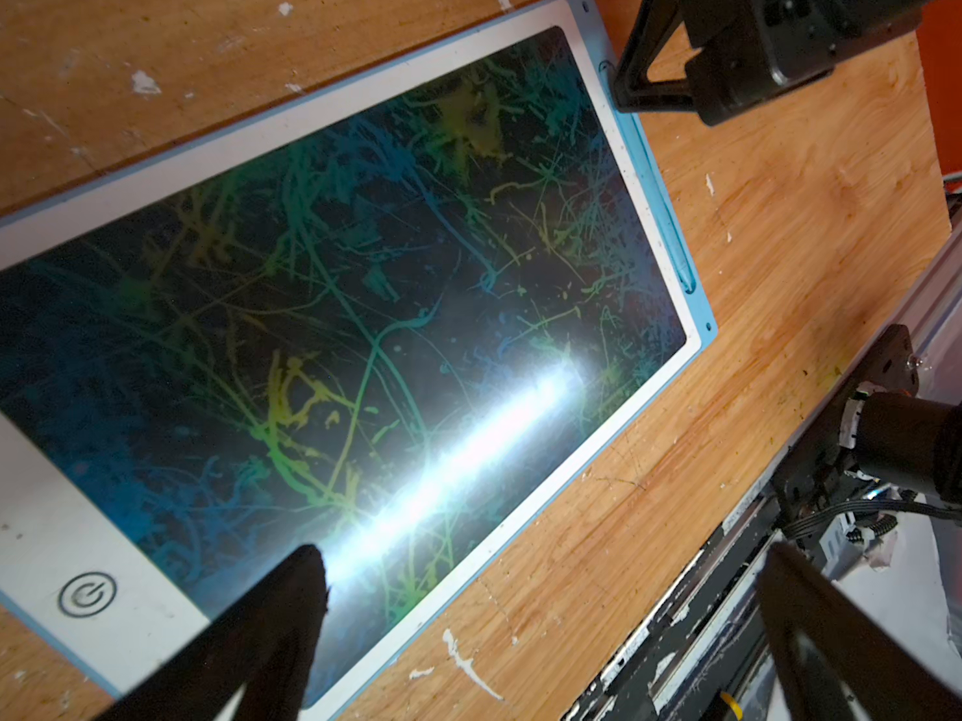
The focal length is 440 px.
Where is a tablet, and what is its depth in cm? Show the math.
Location: (330, 333)
Endpoints: (203, 138), (409, 641)
Span in pixels = √((409 − 203)² + (641 − 138)²) = 544 px
Physical span ≈ 19.5 cm
Depth = focal length × physical span / span in pixels = 440 × 19.5 / 544 = 15.8 cm
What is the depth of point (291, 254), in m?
0.156
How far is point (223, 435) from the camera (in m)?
0.148
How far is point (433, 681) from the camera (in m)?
0.194
